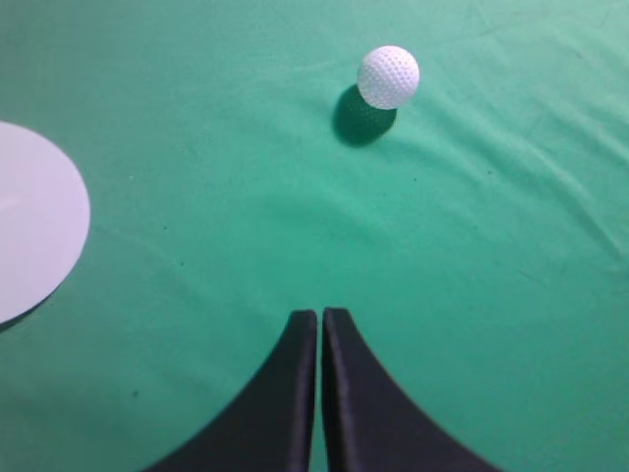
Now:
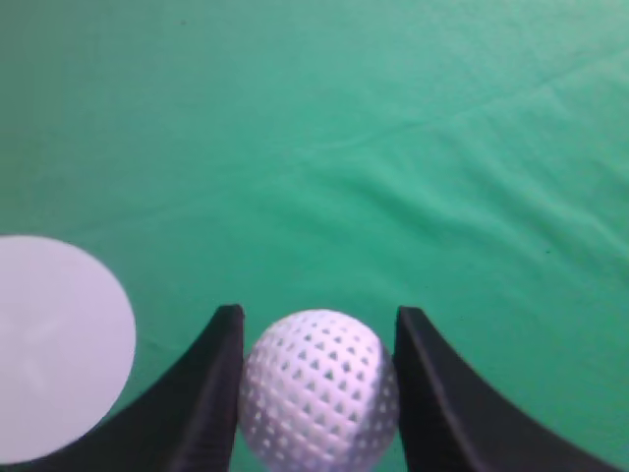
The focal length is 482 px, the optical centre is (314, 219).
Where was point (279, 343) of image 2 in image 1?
moved
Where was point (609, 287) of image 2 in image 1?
[547, 206]
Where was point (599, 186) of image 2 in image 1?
[536, 120]
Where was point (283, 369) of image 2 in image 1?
moved
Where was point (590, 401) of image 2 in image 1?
[530, 307]
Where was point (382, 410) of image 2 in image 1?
moved
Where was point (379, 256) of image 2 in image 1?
[333, 164]
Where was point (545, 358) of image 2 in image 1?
[487, 264]
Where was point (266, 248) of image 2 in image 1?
[228, 150]
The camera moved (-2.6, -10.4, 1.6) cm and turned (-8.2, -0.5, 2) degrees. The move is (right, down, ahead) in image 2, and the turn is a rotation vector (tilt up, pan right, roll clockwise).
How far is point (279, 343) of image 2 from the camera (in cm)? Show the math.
Same point in image 1: it moved, so can't triangulate
Depth by eye ≈ 10.5 cm
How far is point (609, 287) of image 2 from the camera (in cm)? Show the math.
Same point in image 1: (547, 206)
Lens distortion: small
With the camera's turn undone = (547, 206) rotated by (8.2, 0.5, -2) degrees = (554, 128)
Parallax in y = 128 − 287 = -159 px
Pixels from centre = 128 − 219 = -91 px
Depth = (focal length × move down − pixels from centre × move ahead) / parallax = (482 × (-10.4) − (-91) × 1.6) / (-159) = (-5012.8 − (-145.6)) / (-159) = -4867.2 / (-159) = 30.6 cm
